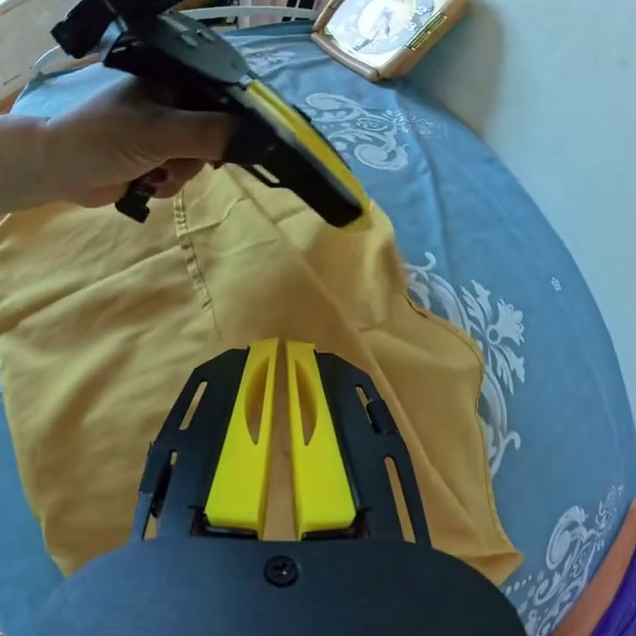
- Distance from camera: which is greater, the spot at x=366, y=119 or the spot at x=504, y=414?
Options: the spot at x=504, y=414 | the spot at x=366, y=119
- the spot at x=366, y=119
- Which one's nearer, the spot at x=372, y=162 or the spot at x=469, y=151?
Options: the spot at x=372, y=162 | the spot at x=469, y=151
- the spot at x=372, y=162
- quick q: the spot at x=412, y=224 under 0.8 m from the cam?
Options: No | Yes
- Yes
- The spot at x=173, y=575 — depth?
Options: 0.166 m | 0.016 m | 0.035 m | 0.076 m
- 0.035 m
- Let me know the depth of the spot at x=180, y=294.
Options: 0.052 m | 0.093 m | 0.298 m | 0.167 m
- 0.298 m
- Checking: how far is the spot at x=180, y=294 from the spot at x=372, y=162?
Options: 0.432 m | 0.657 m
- 0.432 m
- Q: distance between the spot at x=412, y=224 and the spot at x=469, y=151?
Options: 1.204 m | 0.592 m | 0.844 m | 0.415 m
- 0.415 m
